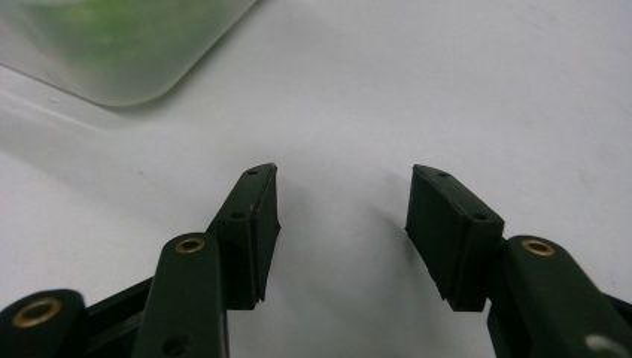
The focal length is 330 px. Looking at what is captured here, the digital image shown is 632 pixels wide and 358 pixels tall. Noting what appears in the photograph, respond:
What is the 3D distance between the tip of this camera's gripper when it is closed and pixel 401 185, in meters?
0.025

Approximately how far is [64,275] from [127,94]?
6.4 centimetres

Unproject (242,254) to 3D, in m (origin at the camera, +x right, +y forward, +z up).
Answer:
(-0.016, 0.070, -0.016)

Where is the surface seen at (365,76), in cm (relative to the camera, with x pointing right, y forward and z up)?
(2.3, 14.9, 4.7)

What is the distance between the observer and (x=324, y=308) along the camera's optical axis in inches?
3.82

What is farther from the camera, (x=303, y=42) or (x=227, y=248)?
(x=303, y=42)

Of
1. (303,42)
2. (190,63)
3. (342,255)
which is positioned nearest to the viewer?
(342,255)

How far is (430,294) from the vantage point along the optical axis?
0.101 metres

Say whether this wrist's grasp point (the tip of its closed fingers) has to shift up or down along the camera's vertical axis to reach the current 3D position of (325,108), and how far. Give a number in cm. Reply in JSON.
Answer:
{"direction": "up", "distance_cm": 3.7}

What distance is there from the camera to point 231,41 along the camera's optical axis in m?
0.155

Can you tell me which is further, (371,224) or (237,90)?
(237,90)

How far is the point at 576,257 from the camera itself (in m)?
0.111

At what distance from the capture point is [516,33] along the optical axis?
0.175 metres

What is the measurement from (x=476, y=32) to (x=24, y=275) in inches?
8.60

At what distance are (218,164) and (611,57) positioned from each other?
0.207 metres

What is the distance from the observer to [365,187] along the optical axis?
0.120 meters

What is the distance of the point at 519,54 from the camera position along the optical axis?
166 mm

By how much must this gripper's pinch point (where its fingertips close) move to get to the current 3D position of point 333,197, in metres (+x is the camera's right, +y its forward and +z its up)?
(-0.002, 0.004, 0.000)

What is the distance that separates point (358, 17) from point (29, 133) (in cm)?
15.7

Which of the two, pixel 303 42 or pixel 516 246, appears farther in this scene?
pixel 303 42

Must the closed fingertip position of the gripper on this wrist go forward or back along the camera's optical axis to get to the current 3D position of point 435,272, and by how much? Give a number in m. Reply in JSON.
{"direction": "back", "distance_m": 0.035}

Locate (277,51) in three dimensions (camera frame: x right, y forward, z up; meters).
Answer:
(-0.018, 0.154, 0.061)

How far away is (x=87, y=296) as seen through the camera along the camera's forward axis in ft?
0.308

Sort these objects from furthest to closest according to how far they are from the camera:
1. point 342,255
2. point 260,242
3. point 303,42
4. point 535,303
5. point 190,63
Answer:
point 303,42 > point 190,63 > point 342,255 > point 260,242 > point 535,303

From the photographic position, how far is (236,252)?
70 mm

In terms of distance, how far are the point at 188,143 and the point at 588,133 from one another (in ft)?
0.556

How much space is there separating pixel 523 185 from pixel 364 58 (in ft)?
0.291
